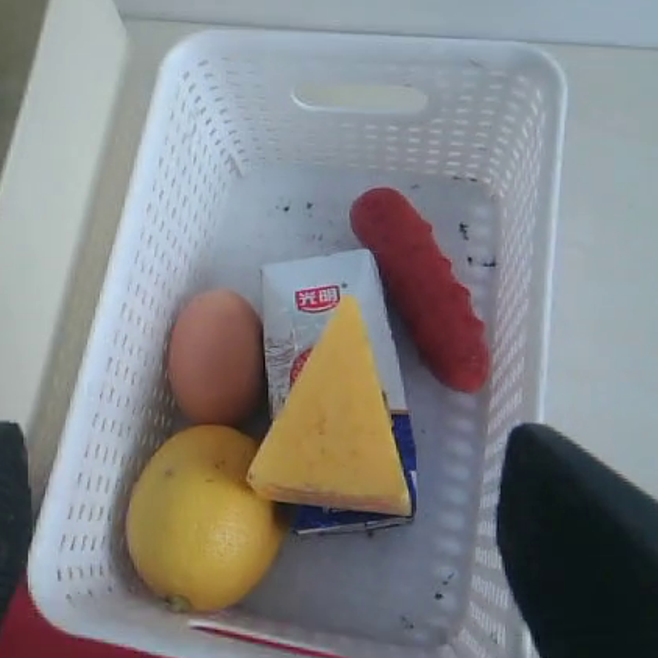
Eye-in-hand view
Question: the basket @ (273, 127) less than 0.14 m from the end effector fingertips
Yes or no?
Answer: No

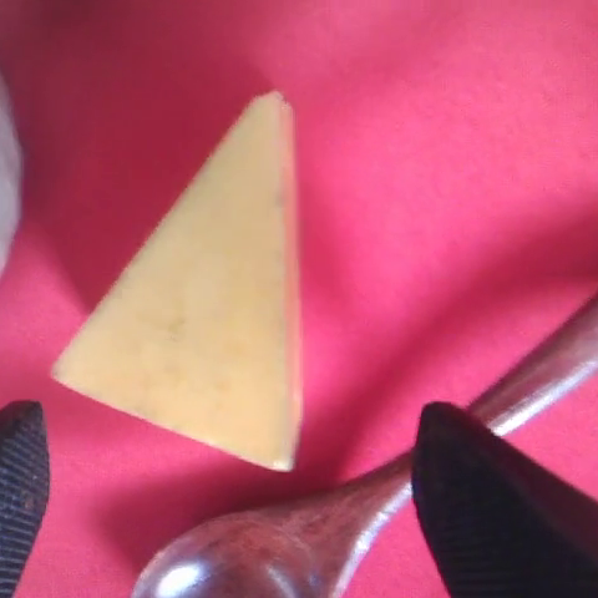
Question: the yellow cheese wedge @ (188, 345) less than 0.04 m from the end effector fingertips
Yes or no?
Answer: Yes

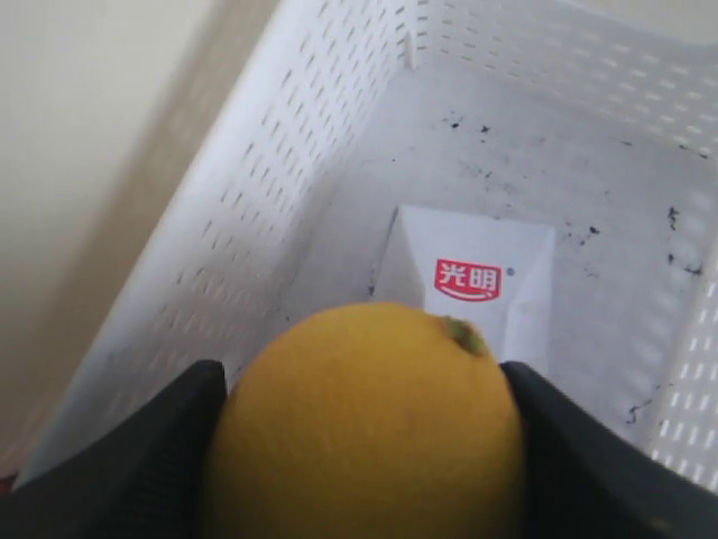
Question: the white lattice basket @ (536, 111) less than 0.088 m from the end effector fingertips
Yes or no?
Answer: No

